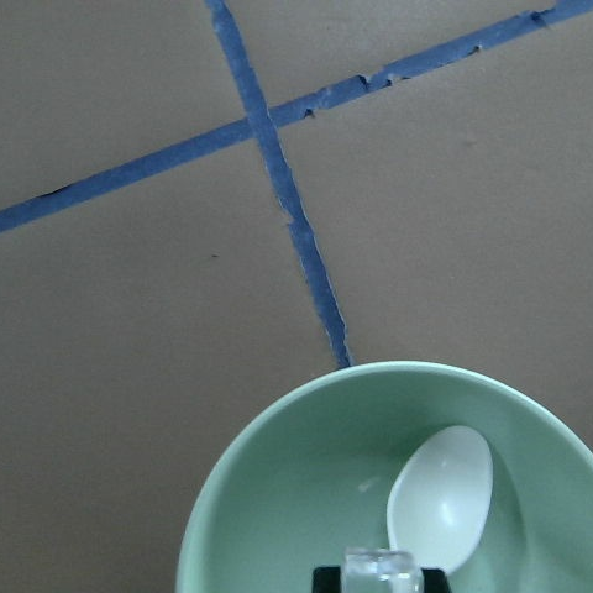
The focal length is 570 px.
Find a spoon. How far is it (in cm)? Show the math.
Pixel: (440, 497)
Opposite edges: (396, 480), (488, 511)
Size in pixels = √((488 − 396)² + (511 − 480)²) = 97 px
Actual size ≈ 3.5 cm
Distance = focal length × actual size / size in pixels = 570 × 3.5 / 97 = 20.6 cm
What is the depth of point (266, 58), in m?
0.257
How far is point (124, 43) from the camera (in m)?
0.264
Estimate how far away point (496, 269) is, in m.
0.235
